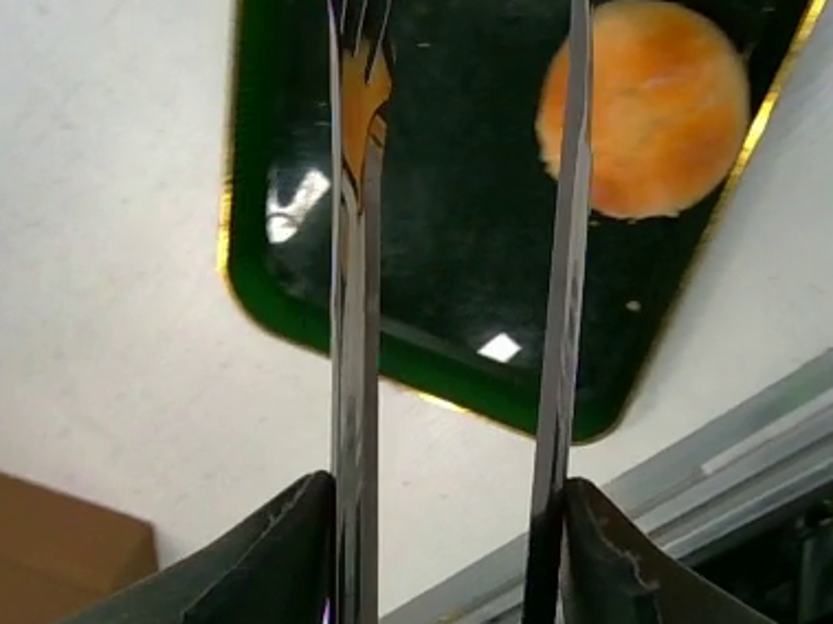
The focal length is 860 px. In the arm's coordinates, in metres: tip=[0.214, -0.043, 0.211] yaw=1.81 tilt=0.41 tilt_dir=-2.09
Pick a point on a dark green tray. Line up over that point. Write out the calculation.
Dark green tray: pixel (478, 18)
Spot straight below the gripper: (616, 180)
Offset right in the picture ≈ -0.059 m
Offset up in the picture ≈ 0.038 m
Picture right, in the arm's axes = (cos(yaw), sin(yaw)) = (cos(1.81), sin(1.81)) = (-0.237, 0.972)
Picture up, in the arm's axes = (-sin(yaw), cos(yaw)) = (-0.972, -0.237)
Move = offset right · picture right + offset up · picture up = -0.059 · (-0.237, 0.972) + 0.038 · (-0.972, -0.237) = (-0.023, -0.066) m
New position = tip + move = (0.214, -0.043) + (-0.023, -0.066) = (0.191, -0.109) m
Length of the move = √((-0.023)² + (-0.066)²) = 0.070 m
Lined up before moving (within 0.02 m)? 0.070 ≥ 0.02, so no
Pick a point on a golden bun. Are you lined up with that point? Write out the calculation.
Golden bun: pixel (669, 106)
Spot straight below the gripper: (616, 180)
Offset right in the picture ≈ 0.013 m
Offset up in the picture ≈ 0.026 m
Picture right, in the arm's axes = (cos(yaw), sin(yaw)) = (cos(1.81), sin(1.81)) = (-0.237, 0.972)
Picture up, in the arm's axes = (-sin(yaw), cos(yaw)) = (-0.972, -0.237)
Move = offset right · picture right + offset up · picture up = 0.013 · (-0.237, 0.972) + 0.026 · (-0.972, -0.237) = (-0.028, 0.006) m
New position = tip + move = (0.214, -0.043) + (-0.028, 0.006) = (0.186, -0.037) m
Length of the move = √((-0.028)² + 0.006²) = 0.029 m
Lined up (within 0.02 m)? 0.029 ≥ 0.02, so no
